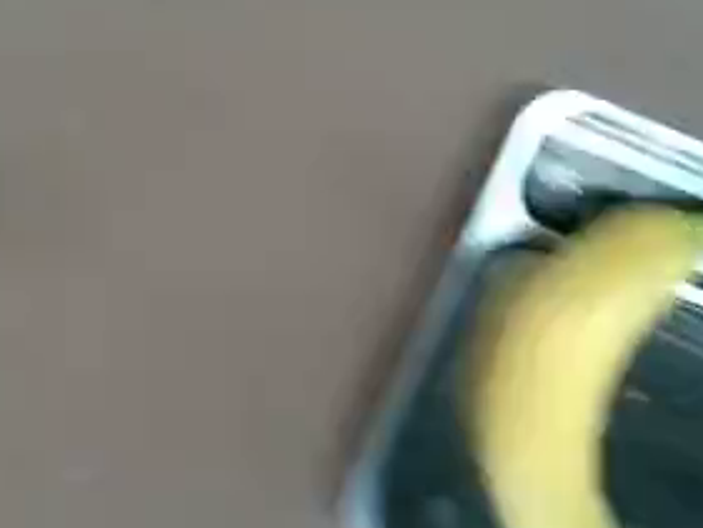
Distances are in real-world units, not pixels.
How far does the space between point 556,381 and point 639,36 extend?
137 mm

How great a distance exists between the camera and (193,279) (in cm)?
39.6

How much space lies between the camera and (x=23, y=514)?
16.29 inches

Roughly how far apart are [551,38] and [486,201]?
6.7 cm

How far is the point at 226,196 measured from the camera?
0.39 meters

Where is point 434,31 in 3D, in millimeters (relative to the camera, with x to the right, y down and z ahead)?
(30, -89, 383)

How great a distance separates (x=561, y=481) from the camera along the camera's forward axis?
1.255ft

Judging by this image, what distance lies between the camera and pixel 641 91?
15.72 inches

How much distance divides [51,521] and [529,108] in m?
0.27

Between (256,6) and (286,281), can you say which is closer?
(256,6)

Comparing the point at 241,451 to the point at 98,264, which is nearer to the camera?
the point at 98,264

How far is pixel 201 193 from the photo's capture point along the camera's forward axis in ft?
1.27

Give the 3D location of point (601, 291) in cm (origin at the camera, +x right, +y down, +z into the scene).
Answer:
(9.1, 1.1, 37.4)

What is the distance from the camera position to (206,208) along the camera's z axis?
390mm

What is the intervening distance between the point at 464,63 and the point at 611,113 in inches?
2.33

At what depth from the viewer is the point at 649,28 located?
15.48 inches

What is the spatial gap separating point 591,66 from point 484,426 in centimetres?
14.7

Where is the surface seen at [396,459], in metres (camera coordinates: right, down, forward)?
(0.018, 0.083, 0.413)

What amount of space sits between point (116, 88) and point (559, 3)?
17.3cm

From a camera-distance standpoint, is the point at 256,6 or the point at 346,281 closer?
the point at 256,6

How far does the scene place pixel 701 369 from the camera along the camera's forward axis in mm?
413
